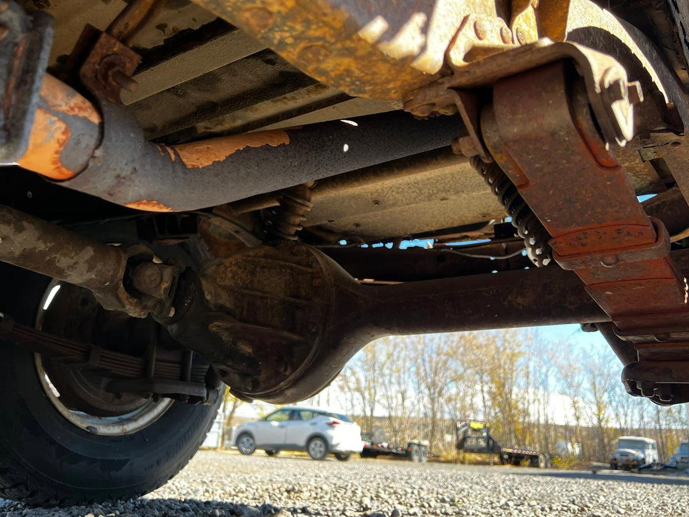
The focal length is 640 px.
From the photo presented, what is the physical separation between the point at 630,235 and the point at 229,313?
128 cm

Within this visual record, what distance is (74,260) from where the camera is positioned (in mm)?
1756

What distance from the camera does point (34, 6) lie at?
53.6 inches

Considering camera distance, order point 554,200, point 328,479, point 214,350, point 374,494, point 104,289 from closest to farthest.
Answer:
1. point 554,200
2. point 104,289
3. point 214,350
4. point 374,494
5. point 328,479

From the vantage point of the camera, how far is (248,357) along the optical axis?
225 centimetres

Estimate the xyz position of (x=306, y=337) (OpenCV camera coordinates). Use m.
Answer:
(-0.13, 0.28, 2.27)

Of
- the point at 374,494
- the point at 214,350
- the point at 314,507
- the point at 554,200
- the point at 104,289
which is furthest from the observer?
the point at 374,494

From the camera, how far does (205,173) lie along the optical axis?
1.28 m

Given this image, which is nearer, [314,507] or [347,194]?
[347,194]

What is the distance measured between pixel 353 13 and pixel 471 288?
4.62 feet

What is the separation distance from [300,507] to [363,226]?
1576 mm

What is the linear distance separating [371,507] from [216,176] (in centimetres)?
287

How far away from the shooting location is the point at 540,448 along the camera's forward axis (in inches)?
1343

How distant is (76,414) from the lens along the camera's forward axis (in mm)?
2529

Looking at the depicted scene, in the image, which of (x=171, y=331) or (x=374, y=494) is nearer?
(x=171, y=331)

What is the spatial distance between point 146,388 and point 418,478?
592 centimetres

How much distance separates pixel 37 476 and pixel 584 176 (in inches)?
86.3

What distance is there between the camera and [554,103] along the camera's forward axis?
105 centimetres

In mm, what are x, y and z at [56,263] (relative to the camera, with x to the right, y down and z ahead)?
(-782, 13, 1714)

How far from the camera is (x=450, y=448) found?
3099 centimetres

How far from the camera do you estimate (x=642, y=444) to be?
24469mm

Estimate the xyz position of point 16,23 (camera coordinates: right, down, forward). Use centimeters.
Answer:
(-45, -32, 86)
